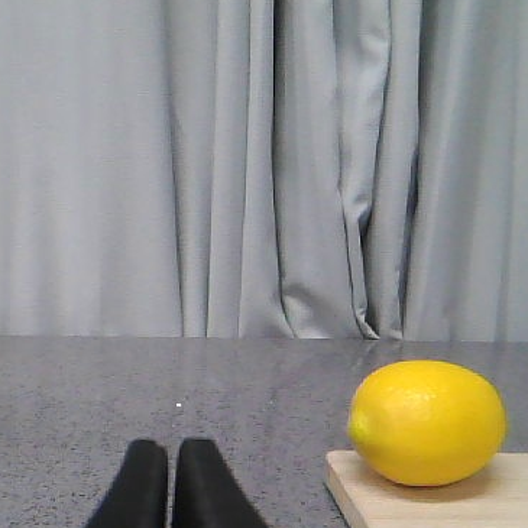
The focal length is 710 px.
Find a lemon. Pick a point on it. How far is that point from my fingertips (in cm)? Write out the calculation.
Where the fingertips would meet: at (170, 490), depth: about 11.6 cm
Lemon: at (427, 418), depth: about 35.4 cm
Ahead = object depth - fingertip depth = 35.4 - 11.6 = 23.8 cm
Right of the fingertips: about 12.6 cm
Down from the fingertips: about 3.2 cm
Total distance = sqrt(ahead^2 + right^2 + down^2) = sqrt(23.8^2 + 12.6^2 + 3.2^2) = 27.1 cm
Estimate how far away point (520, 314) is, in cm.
78.2
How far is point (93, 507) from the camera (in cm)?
38.8
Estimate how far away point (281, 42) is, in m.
0.692
